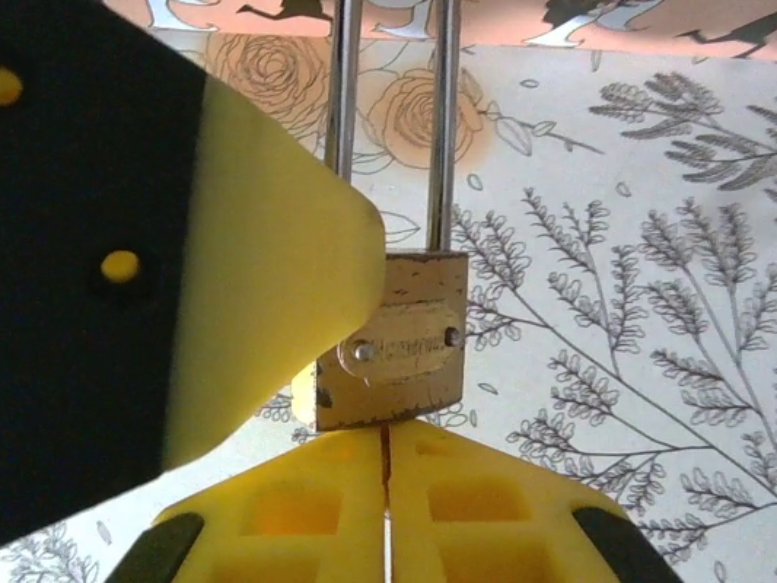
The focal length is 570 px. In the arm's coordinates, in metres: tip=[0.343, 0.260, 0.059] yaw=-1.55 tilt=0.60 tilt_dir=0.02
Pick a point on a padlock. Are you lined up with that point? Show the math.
Padlock: pixel (397, 343)
Where the gripper would land if lowered straight down: (384, 409)
Error right in the image: about 0.002 m
Error up in the image: about 0.017 m
Image right, in the arm's axes = (cos(yaw), sin(yaw)) = (cos(-1.55), sin(-1.55)) = (0.021, -1.000)
Image up, in the arm's axes = (-sin(yaw), cos(yaw)) = (1.000, 0.021)
Move = error right * image right + error up * image up = 0.002 * (0.021, -1.000) + 0.017 * (1.000, 0.021) = (0.017, -0.002) m
Goal = tip + move = (0.343, 0.260) + (0.017, -0.002) = (0.360, 0.258) m
Length of the move = sqrt(0.017^2 + (-0.002)^2) = 0.017 m
Lined up (within 0.02 m)? 0.017 < 0.02, so yes
